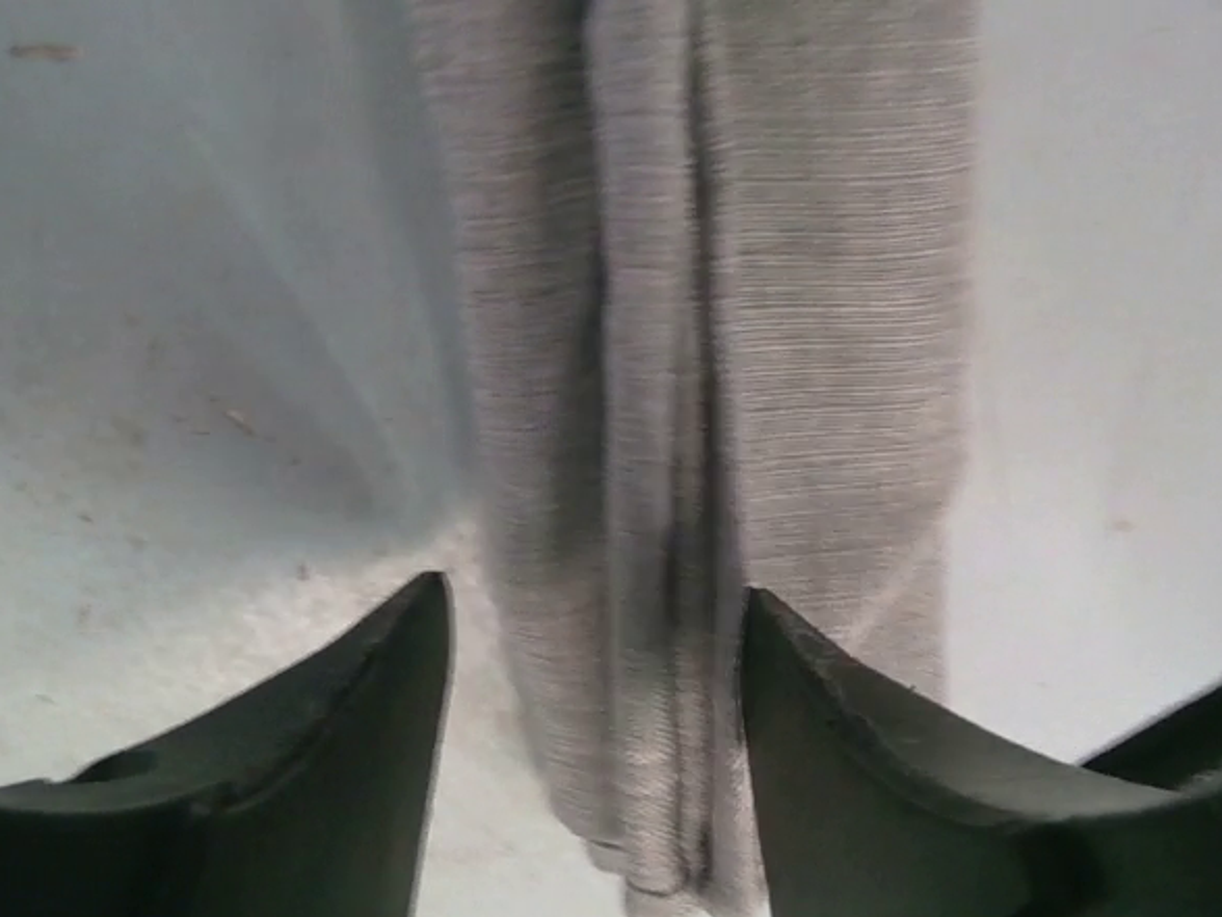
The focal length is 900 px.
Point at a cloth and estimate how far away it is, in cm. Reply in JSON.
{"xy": [705, 146], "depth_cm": 13.4}
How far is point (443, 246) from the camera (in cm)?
14.1
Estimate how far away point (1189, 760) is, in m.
0.261
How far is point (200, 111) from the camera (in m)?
0.125
